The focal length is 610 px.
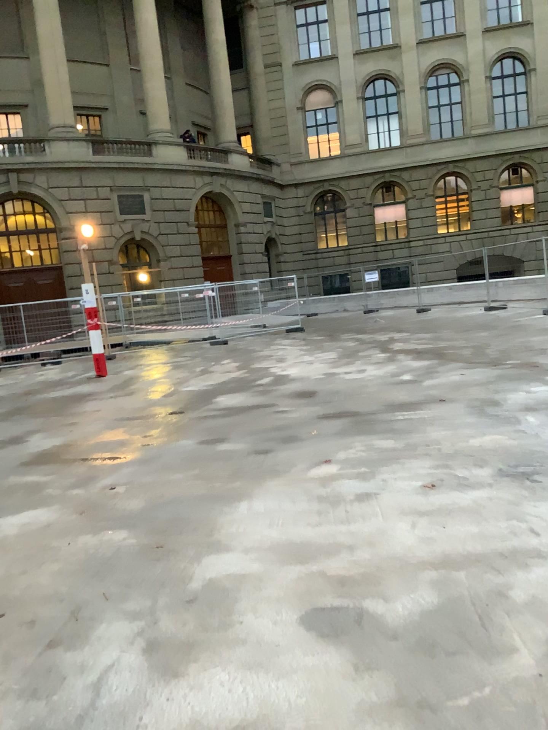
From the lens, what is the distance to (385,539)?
2.97 metres

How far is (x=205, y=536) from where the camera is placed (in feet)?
10.6

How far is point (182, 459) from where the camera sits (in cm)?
493

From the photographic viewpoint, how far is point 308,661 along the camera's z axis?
81.5 inches

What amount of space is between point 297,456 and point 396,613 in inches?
96.0

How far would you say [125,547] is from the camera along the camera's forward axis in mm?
3188

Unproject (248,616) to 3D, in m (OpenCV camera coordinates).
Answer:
(-0.10, 1.02, 2.39)

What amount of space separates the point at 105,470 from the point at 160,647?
273 cm

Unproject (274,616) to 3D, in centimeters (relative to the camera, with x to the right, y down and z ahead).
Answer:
(1, 101, 237)

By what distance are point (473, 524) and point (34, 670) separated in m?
2.06

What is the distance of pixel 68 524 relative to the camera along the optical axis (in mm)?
3629

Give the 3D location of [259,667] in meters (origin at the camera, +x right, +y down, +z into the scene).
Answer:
(-0.04, 1.06, 2.07)

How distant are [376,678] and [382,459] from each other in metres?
2.51

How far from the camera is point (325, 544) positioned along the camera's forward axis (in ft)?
9.78

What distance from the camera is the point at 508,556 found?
265cm

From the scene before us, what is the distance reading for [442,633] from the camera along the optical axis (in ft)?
7.03

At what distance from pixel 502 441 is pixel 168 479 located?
2.47 meters
